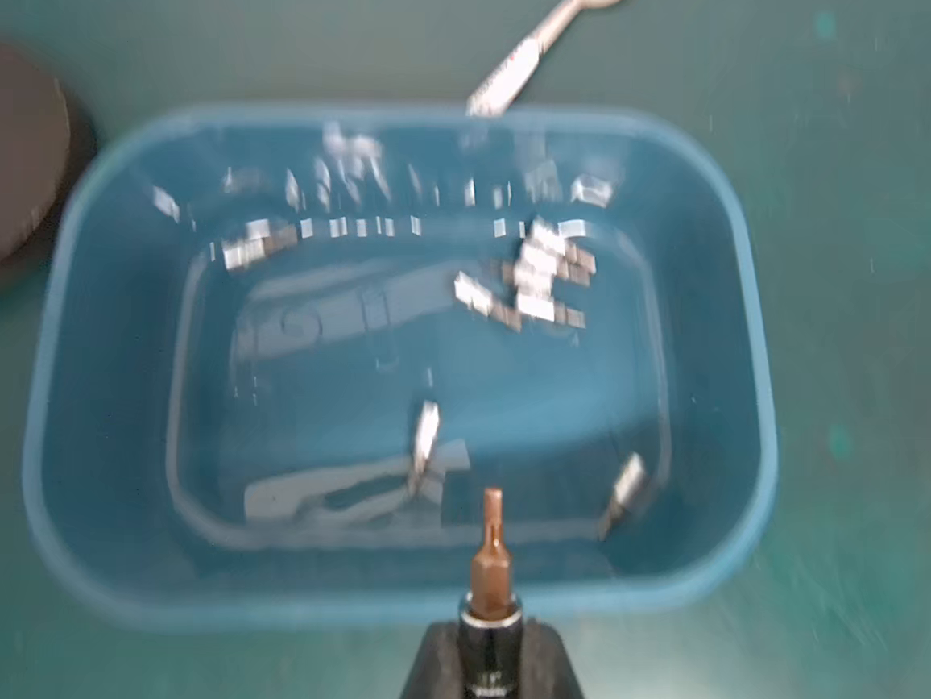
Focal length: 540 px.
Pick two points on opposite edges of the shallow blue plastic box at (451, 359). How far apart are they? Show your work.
Real size ≈ 23.7 cm
Edges: (33, 373), (764, 350)
Apparent size = √((764 − 33)² + (373 − 350)²) = 731 px
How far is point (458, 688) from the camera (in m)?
0.079
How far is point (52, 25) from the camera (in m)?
0.274
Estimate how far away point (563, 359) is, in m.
0.243
